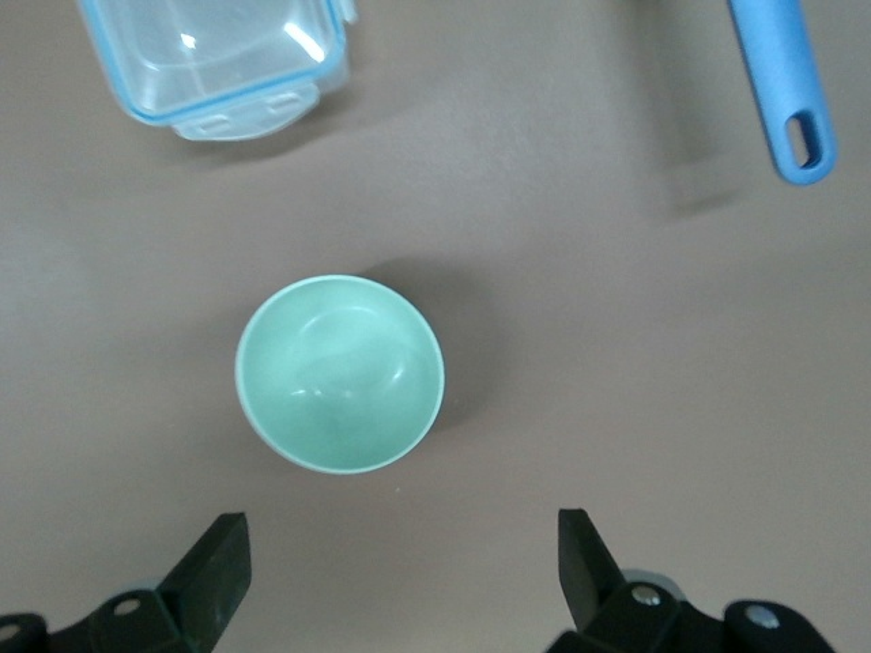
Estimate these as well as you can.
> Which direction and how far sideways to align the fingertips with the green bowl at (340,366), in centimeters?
From here, 5.8 cm to the left.
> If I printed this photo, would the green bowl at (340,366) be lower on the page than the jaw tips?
No.
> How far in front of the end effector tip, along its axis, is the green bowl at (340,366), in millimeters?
That'd be 221 mm.
